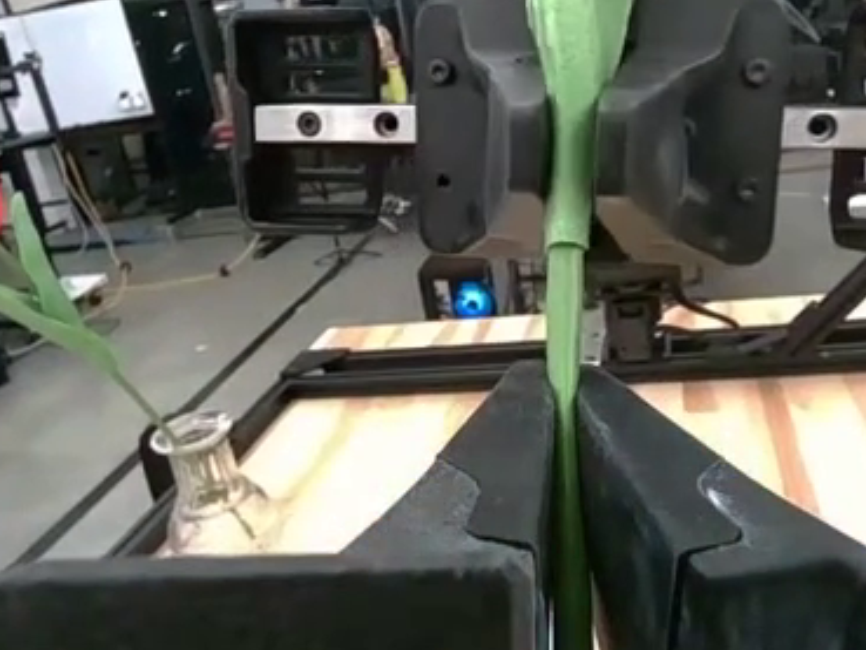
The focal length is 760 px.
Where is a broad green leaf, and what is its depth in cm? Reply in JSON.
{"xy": [50, 294], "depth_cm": 40.0}
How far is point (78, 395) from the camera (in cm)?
311.7
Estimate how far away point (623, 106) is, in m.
0.11
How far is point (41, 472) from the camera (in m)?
2.55
